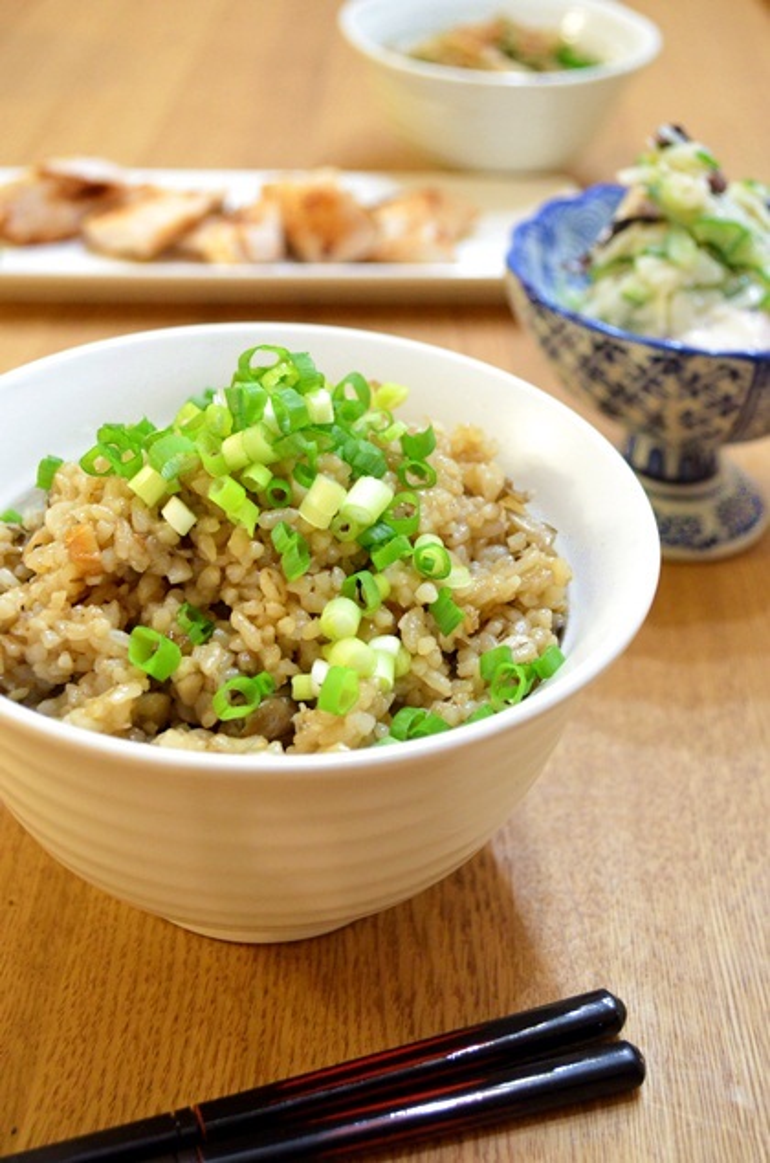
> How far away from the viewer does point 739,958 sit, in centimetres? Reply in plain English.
Point 739,958 appears at a camera distance of 34.3 centimetres.
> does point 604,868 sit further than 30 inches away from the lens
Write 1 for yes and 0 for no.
0
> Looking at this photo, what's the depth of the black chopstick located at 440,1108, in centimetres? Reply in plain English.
Seen from the camera, the black chopstick located at 440,1108 lies at a depth of 29.9 centimetres.
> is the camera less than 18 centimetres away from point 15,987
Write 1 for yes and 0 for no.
0
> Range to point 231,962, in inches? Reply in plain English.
In camera coordinates, point 231,962 has a depth of 13.1 inches.
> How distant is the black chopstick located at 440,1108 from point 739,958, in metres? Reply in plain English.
Between point 739,958 and the black chopstick located at 440,1108, the distance is 0.076 metres.
